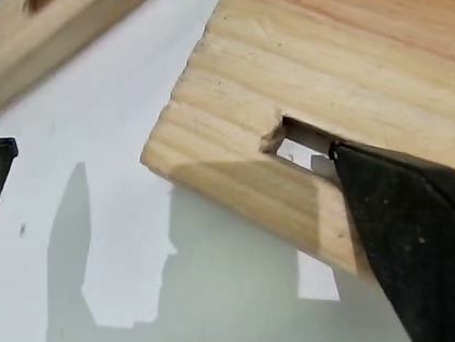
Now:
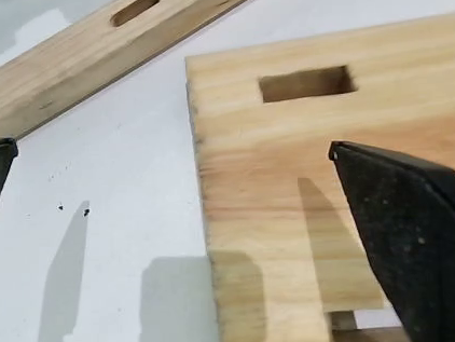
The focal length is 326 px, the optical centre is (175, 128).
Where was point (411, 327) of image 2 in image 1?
on the gripper
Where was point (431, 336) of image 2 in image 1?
on the gripper
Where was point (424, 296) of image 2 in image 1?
on the gripper
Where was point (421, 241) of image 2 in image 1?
on the gripper
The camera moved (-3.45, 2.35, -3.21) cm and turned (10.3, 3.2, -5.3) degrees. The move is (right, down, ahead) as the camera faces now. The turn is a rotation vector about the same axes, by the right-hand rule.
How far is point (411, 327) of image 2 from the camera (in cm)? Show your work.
In image 1: it moves with the camera, so can't triangulate
Depth by eye ≈ 6.7 cm
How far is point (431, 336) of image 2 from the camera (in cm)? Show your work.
In image 1: it moves with the camera, so can't triangulate
Depth by eye ≈ 6.2 cm
